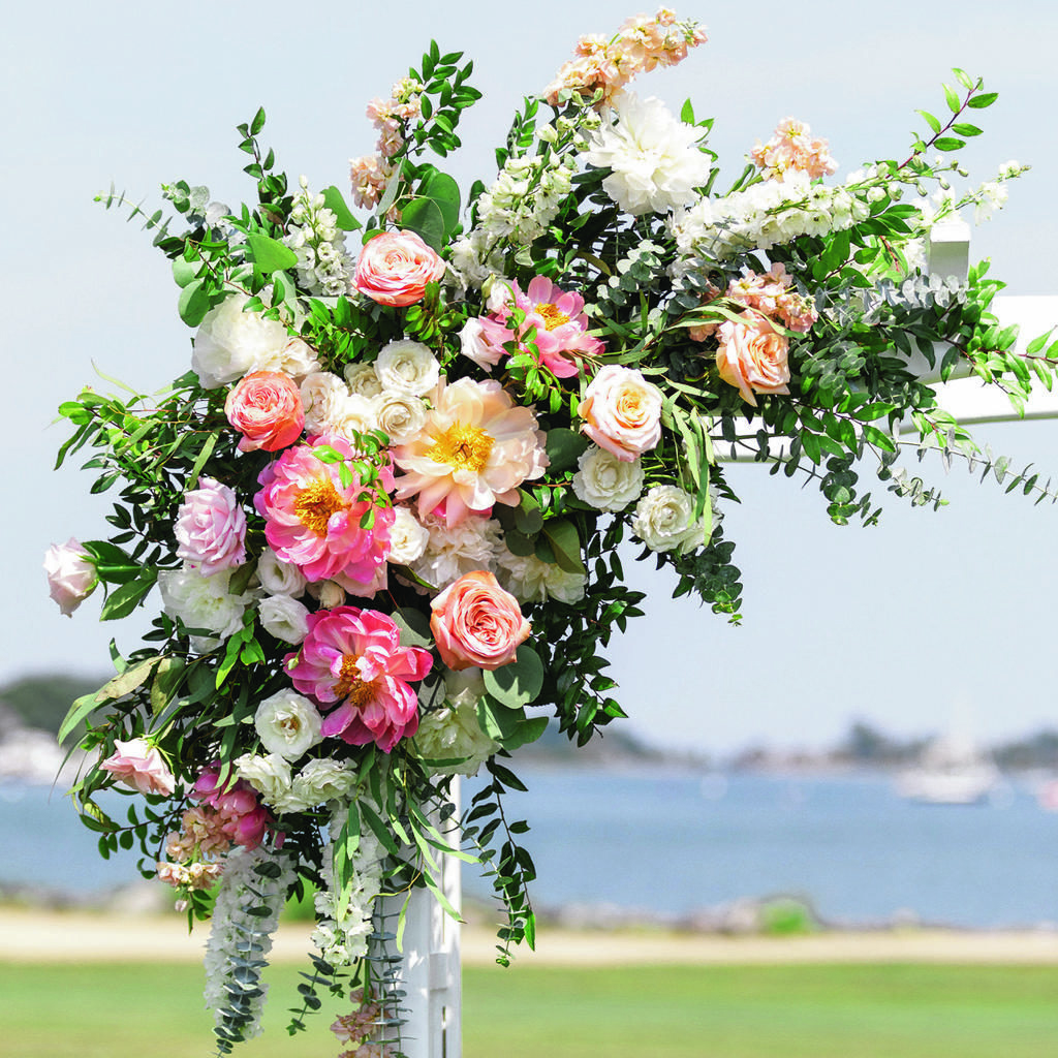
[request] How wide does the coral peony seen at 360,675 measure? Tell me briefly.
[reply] 0.13 metres wide.
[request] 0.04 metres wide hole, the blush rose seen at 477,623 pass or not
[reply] No.
